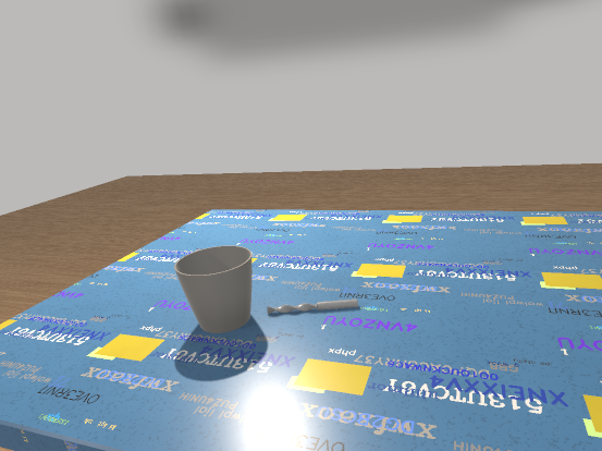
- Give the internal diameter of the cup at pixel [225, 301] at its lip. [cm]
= 7.0
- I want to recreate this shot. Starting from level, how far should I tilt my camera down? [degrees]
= 18
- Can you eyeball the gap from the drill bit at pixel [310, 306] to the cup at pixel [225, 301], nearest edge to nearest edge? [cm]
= 1.6
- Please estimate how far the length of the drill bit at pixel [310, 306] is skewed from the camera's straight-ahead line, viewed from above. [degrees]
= 86
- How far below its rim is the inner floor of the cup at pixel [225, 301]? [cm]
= 6.3
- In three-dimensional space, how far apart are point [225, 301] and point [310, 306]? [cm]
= 8.7
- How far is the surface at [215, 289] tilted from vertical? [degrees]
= 9
